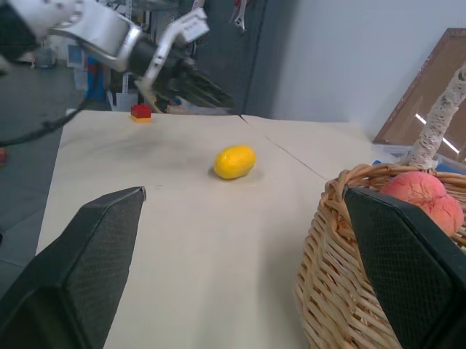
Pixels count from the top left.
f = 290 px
More than 1.8 cm wide: is that true of the yellow fruit seen at (235, 161)? (yes/no) Yes.
Which would the camera see as farther away: the yellow fruit seen at (235, 161) or the tan woven wicker basket seen at (342, 313)? yellow fruit
Give the true size of the yellow fruit seen at (235, 161) along its longest axis. Measure in cm. No need to be exact. Just the number. 6
So how far is the tan woven wicker basket seen at (342, 313) from the yellow fruit seen at (235, 161) in cm? No need to be exact. Just the number. 25
